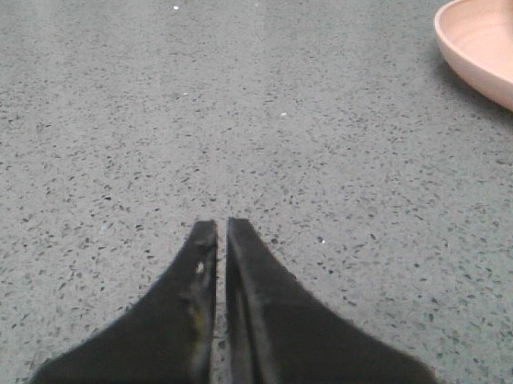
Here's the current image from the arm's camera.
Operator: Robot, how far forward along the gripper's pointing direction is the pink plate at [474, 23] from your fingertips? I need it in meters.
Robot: 0.237
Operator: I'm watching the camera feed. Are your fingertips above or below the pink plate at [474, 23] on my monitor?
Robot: below
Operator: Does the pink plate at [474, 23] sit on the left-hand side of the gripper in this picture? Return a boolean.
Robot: false
